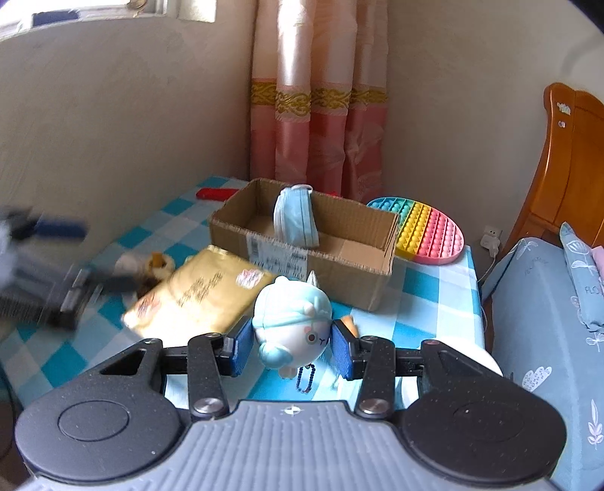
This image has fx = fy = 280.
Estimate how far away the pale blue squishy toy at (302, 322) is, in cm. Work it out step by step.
True size: about 3.7 cm
Edges: (255, 333), (331, 317)
Size in pixels = sqrt((331 - 255)^2 + (333 - 317)^2) = 78 px
Distance = focal length * true size / size in pixels = 280 * 3.7 / 78 = 13.3 cm
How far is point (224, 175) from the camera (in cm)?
65.3
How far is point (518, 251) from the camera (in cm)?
77.6
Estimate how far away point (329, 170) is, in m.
0.68
